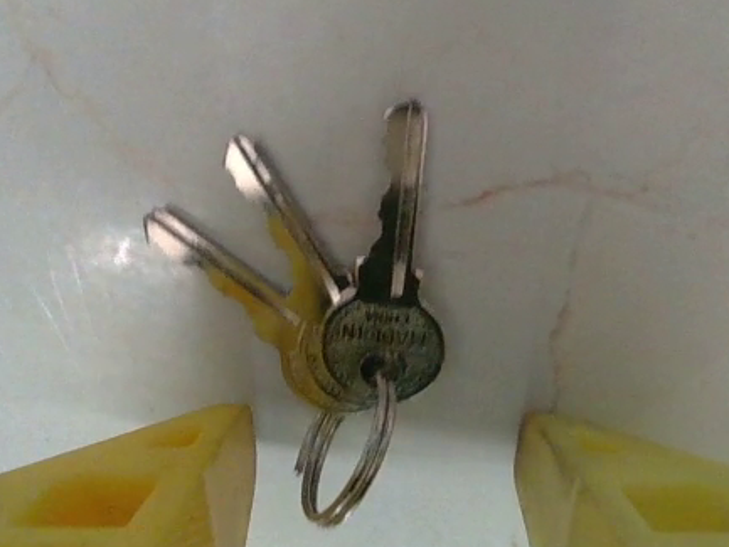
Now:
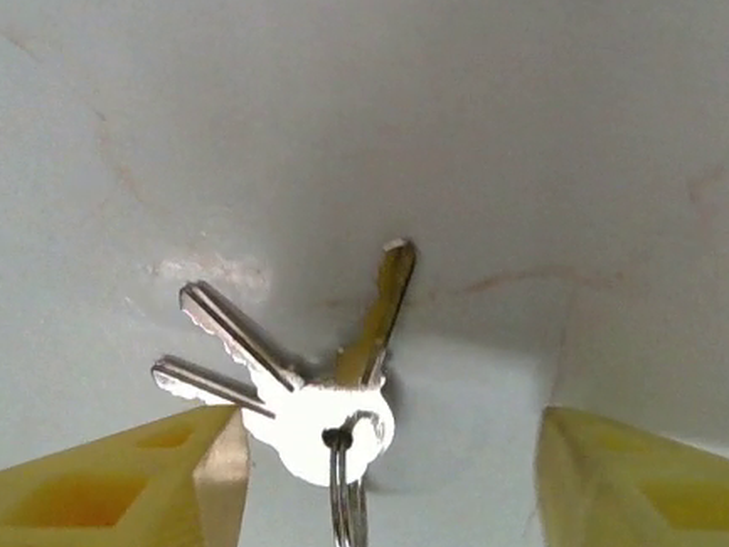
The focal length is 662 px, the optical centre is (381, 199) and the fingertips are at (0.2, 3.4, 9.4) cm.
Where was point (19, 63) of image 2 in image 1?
out of view
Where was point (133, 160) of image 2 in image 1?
[52, 38]
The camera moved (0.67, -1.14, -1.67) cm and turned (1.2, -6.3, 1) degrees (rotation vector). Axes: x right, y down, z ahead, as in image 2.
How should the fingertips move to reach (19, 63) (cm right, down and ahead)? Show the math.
In image 1: out of view, so can't triangulate
Estimated depth ≈ 9.9 cm
Right of the camera = (x − centre x) × depth ÷ focal length = (19 − 381) × 9.9 ÷ 662 = -5.4 cm
Down from the camera = (y − centre y) × depth ÷ focal length = (63 − 199) × 9.9 ÷ 662 = -2.0 cm
From the fingertips = (right, down, depth) − fingertips = (-5.4, -2.0, 9.9) − (0.2, 3.4, 9.4) = (-5.6, -5.4, 0.5) cm
Would the fingertips close on that exact spot? no
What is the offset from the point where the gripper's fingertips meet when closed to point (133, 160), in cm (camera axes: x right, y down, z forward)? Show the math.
In image 1: (52, 38)
Lens distortion: small
With the camera's turn undone = (52, 38) rotated by (-1.2, 6.3, -1) degrees = (137, 65)
Parallax in y = 65 − 160 = -95 px
Pixels from centre = 65 − 199 = -134 px
Depth = (focal length × move down − pixels from centre × move ahead) ÷ parallax = (662 × (-1.14) − (-134) × (-1.67)) ÷ (-95) = (-754.68 − 223.78) ÷ (-95) = -978.46 ÷ (-95) = 10.3 cm
Right of the camera = (x − centre x) × depth ÷ focal length = (133 − 381) × 10.3 ÷ 662 = -3.9 cm
Down from the camera = (y − centre y) × depth ÷ focal length = (160 − 199) × 10.3 ÷ 662 = -0.6 cm
From the fingertips = (right, down, depth) − fingertips = (-3.9, -0.6, 10.3) − (0.2, 3.4, 9.4) = (-4.1, -4.0, 0.9) cm
Would the fingertips close on that exact spot? no
